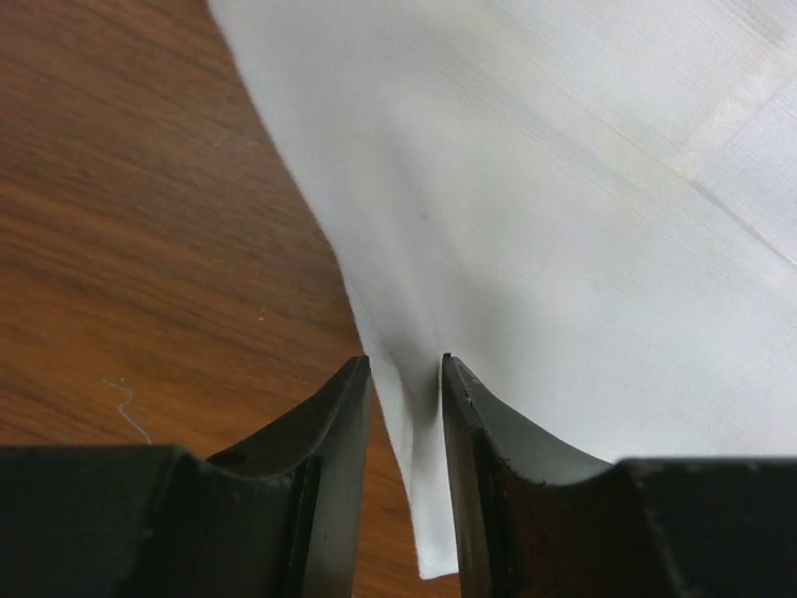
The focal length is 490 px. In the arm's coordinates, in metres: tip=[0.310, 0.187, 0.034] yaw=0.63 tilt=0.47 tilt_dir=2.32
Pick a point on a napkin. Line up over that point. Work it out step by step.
Napkin: pixel (561, 187)
Spot straight below the gripper: (408, 333)
Gap right in the image ≈ 0.046 m
Gap up in the image ≈ 0.051 m
Image right, in the arm's axes = (cos(yaw), sin(yaw)) = (cos(0.63), sin(0.63)) = (0.808, 0.589)
Image up, in the arm's axes = (-sin(yaw), cos(yaw)) = (-0.589, 0.808)
Move = gap right × image right + gap up × image up = 0.046 × (0.808, 0.589) + 0.051 × (-0.589, 0.808) = (0.007, 0.068) m
Target = tip + move = (0.310, 0.187) + (0.007, 0.068) = (0.317, 0.255) m
Length of the move = √(0.007² + 0.068²) = 0.068 m
Lined up already (within 0.02 m)? 0.068 ≥ 0.02, so no
